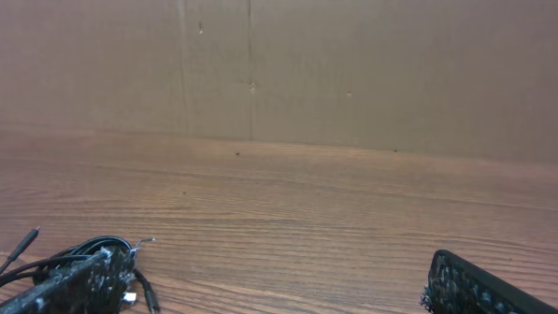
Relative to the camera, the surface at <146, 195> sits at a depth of 47 centimetres.
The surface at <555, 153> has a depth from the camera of 56 centimetres.
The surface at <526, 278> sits 32 centimetres from the camera.
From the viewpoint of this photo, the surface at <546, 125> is 54 centimetres away.
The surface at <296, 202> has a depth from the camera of 45 centimetres.
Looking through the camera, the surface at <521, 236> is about 38 centimetres away.
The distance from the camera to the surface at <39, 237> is 38 centimetres.
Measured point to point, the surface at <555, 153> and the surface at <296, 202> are 51 centimetres apart.
